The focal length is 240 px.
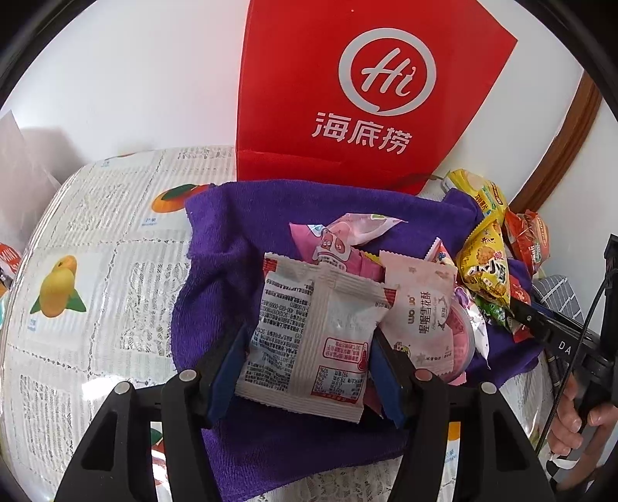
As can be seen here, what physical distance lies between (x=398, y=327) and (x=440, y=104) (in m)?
0.20

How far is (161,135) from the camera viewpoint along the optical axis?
250mm

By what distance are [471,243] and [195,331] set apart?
22.6 centimetres

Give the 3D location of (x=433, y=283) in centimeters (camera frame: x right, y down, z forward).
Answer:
(8.0, 0.9, 13.2)

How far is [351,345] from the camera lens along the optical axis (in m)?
0.11

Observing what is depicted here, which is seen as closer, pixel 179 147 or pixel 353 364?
pixel 353 364

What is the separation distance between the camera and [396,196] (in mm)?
231

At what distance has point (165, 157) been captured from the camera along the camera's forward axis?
253mm

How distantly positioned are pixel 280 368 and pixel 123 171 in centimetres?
31.2

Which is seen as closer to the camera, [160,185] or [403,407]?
[403,407]

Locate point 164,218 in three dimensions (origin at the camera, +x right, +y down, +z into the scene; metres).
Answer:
(-0.138, -0.048, 0.201)

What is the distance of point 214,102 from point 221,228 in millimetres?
202

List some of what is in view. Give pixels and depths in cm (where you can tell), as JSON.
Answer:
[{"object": "desk", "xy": [96, 290]}, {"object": "white packet", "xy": [309, 331], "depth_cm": 11.0}, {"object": "red paper bag", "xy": [347, 96], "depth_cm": 15.3}]

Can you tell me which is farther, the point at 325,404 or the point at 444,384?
the point at 325,404

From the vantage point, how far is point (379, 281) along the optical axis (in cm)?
13.6

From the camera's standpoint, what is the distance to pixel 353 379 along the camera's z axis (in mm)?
106

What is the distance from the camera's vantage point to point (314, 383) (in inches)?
4.19

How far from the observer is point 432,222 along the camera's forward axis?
0.819 feet
